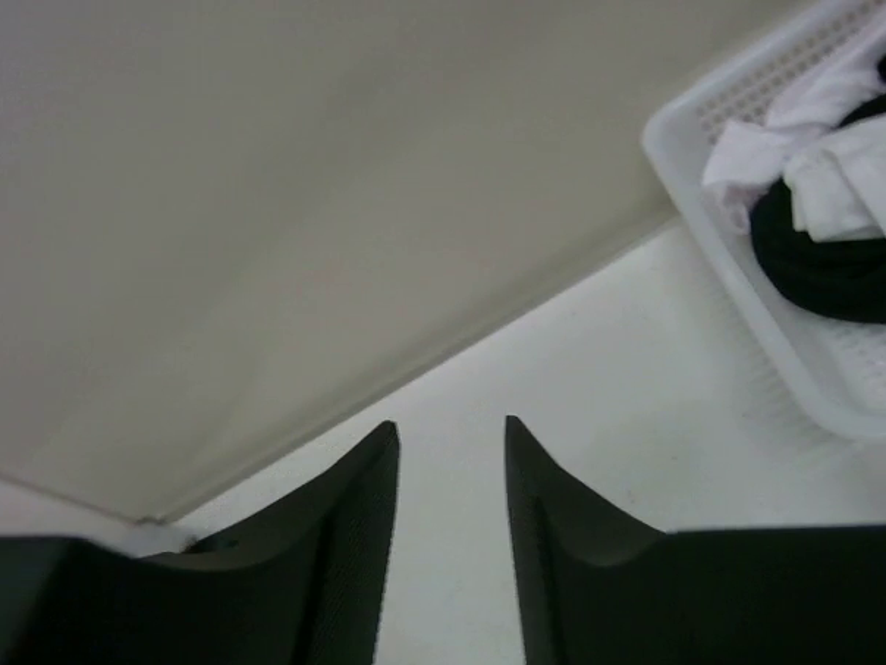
if the hand moves 10 cm straight ahead, does it still fall short of the white cloth seen at <866, 179>
A) No
B) Yes
Answer:
B
Right or left: which way to slide the gripper toward the white cloth seen at <866, 179>?
A) left
B) right
Answer:
B
How far forward must the end effector still travel before its fingertips come level with the garment seen at <839, 279>?
A) 10.0 cm
B) 21.1 cm
Answer:
B
How far must the arm move sideways so the gripper is aligned with the garment seen at <839, 279>?
A) right: 26.2 cm
B) left: 26.2 cm
Answer:
A
